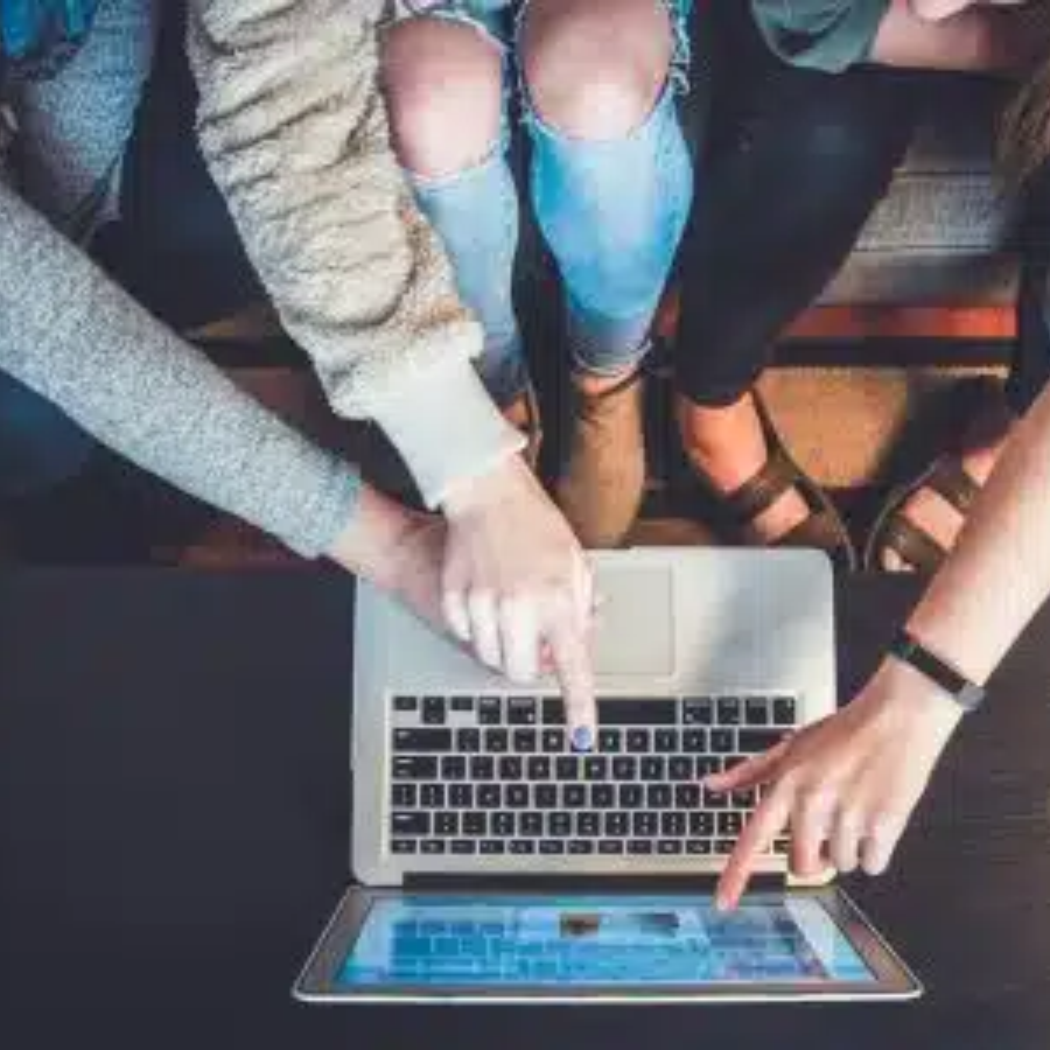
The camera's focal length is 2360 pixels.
(1) camera to the brown leather shoe near (x=603, y=463) distance pls
a) 14.1 ft
b) 9.5 ft
c) 6.3 ft
d) 4.2 ft
Solution: c)
(2) Depth order question: does the black sandal near (x=939, y=484) come after the laptop keyboard near (x=568, y=789) going away from the camera?
a) Yes
b) No
Solution: a)
(3) Range to the silver laptop near (x=603, y=817)?
a) 2.3 ft
b) 5.0 ft
Solution: b)
(4) Distance of point (x=670, y=740) from the lens?
a) 18.5 ft
b) 35.5 ft
c) 5.1 ft
d) 9.7 ft
Solution: c)
(5) From this vantage point, how far off is point (x=316, y=516)?
a) 2.5 ft
b) 5.0 ft
c) 1.7 ft
d) 3.5 ft
Solution: b)
(6) depth from camera for point (x=484, y=694)
a) 9.6 ft
b) 5.0 ft
Solution: b)
(7) How far into the scene is point (x=855, y=540), counting from the camera?
a) 6.8 ft
b) 3.4 ft
c) 13.7 ft
d) 1.7 ft
Solution: a)
